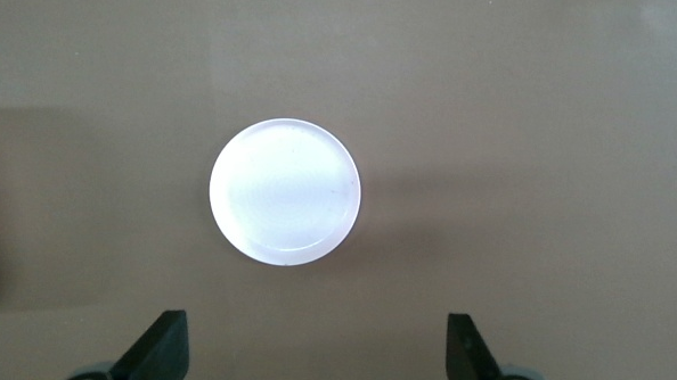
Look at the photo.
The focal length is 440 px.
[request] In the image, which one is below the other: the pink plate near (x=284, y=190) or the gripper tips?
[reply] the gripper tips
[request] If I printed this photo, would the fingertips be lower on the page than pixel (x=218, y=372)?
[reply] no
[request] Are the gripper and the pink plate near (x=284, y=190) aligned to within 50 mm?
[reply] no
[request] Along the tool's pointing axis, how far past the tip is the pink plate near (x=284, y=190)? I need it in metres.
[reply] 0.395 m
